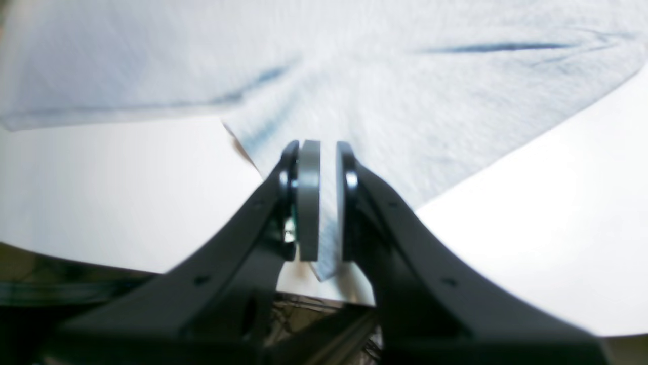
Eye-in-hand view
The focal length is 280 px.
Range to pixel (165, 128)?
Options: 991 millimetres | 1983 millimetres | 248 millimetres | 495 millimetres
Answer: 248 millimetres
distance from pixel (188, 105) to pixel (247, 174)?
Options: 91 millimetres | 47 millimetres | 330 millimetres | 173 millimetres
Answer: 91 millimetres
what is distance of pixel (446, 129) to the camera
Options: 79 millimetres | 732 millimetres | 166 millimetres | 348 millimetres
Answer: 166 millimetres
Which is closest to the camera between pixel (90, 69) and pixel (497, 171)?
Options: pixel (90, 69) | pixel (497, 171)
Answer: pixel (497, 171)
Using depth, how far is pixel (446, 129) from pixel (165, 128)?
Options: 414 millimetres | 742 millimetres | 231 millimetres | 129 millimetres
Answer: 231 millimetres
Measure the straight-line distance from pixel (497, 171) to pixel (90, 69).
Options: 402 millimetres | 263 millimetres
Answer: 402 millimetres
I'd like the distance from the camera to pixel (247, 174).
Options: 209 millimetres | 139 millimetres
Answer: 209 millimetres
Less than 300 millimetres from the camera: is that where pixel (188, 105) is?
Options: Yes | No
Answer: Yes
